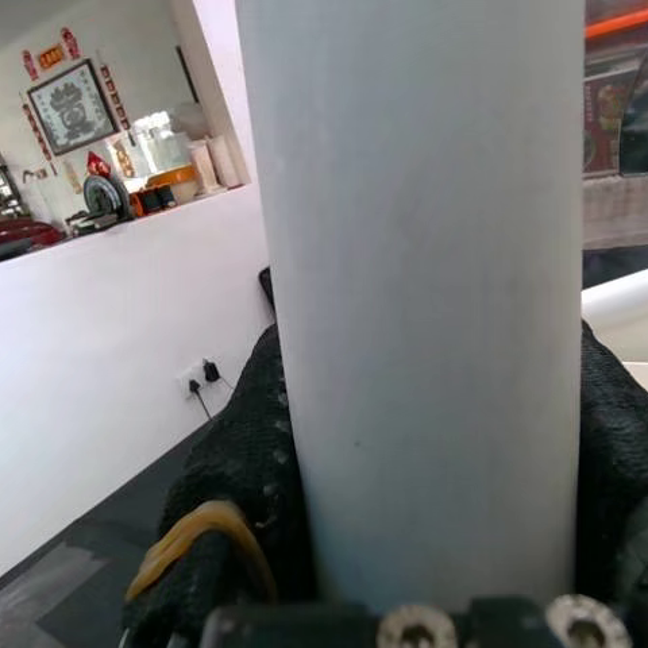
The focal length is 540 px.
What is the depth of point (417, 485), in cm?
5.5
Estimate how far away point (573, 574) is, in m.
0.064
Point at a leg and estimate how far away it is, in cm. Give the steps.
Pixel: (417, 269)
Edge pixels: (278, 304), (579, 304)
Size in pixels = 579 - 278 = 301 px
Real size ≈ 3.3 cm
Distance from the camera = focal length × real size / size in pixels = 540 × 3.3 / 301 = 5.9 cm
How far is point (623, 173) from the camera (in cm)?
93.3
